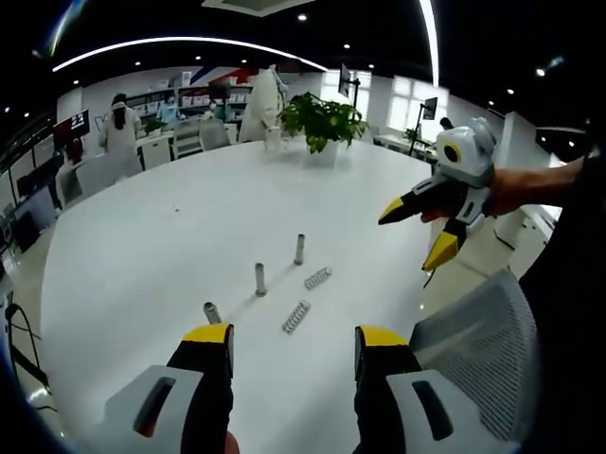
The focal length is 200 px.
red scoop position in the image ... not in view
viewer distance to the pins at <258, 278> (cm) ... 26.6
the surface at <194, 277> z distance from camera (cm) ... 30.0
